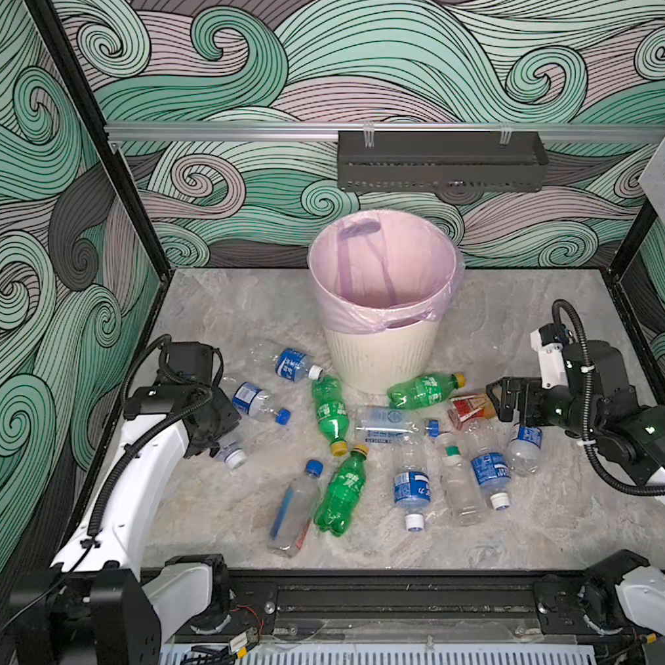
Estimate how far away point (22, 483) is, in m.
0.777
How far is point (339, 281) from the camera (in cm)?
100.0
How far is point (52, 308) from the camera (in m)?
0.849
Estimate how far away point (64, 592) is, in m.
0.420
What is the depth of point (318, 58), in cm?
88.0
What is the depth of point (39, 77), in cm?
81.2
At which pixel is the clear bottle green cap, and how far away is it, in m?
(463, 496), 0.869 m
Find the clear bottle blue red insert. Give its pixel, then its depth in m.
(291, 522), 0.835 m
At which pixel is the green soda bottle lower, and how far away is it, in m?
(345, 490), 0.814 m
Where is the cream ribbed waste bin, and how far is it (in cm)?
(370, 363), 90.5 cm
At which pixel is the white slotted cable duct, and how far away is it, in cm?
(317, 660), 71.2 cm
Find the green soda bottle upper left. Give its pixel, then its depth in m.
(326, 388), 0.983 m
